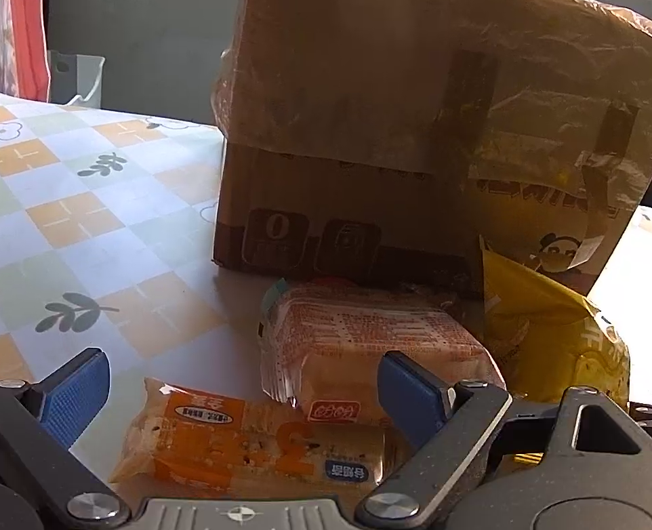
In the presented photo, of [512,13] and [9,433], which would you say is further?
[512,13]

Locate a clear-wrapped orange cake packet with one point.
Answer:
(375, 345)

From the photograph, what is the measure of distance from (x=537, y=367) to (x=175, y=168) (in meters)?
0.31

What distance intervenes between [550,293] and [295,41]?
17.5cm

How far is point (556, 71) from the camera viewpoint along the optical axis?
0.25 m

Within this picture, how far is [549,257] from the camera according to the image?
1.085 feet

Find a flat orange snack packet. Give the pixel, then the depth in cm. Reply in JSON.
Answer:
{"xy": [245, 446], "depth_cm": 19.4}

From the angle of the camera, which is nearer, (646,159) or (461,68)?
(461,68)

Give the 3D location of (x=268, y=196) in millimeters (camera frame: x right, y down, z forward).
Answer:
(-32, -38, 280)

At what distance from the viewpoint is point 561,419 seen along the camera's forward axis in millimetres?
89

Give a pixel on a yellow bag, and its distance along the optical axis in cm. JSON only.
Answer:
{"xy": [551, 341], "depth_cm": 23.4}

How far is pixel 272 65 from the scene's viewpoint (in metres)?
0.23

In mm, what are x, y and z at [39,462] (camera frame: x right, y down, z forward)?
(-43, 32, 65)

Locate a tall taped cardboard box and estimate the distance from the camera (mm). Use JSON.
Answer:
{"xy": [421, 85], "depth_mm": 245}

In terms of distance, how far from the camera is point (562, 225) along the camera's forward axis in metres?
0.31

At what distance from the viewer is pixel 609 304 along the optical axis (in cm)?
39.6

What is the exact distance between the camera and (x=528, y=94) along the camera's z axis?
25.3 cm

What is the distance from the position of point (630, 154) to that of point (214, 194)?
306 mm

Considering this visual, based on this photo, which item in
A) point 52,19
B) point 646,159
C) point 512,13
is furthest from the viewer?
point 52,19

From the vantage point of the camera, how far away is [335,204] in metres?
0.29

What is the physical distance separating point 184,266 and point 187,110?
126.0 centimetres
